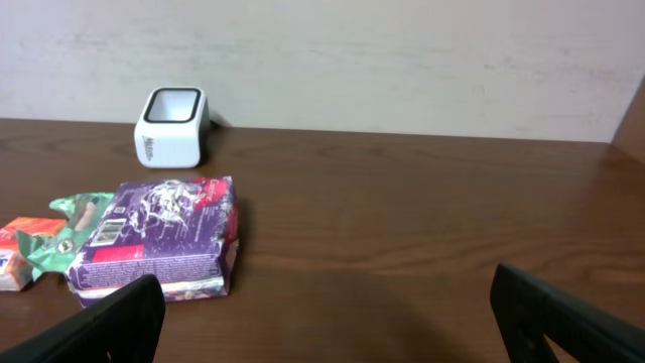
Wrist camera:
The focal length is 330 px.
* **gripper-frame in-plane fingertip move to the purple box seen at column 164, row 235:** 129 mm left, 82 mm down
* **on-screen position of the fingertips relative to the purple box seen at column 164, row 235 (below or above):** Below
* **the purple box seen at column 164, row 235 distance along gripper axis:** 153 mm
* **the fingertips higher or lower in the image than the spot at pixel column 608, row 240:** Lower
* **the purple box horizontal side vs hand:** Left
